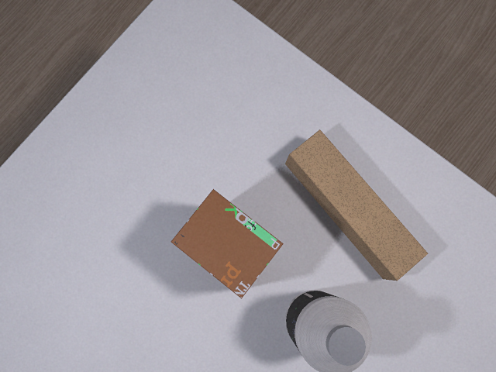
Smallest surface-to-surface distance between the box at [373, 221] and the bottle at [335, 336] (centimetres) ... 6.0
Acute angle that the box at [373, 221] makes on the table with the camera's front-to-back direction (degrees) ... 43
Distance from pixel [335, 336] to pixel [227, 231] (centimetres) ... 12.7
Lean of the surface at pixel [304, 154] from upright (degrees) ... 90
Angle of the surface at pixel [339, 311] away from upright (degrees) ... 32
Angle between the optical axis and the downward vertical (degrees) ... 9
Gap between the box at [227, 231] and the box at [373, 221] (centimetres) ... 7.9
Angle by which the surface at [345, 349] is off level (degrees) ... 0
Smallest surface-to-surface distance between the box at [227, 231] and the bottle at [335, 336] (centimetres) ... 5.5
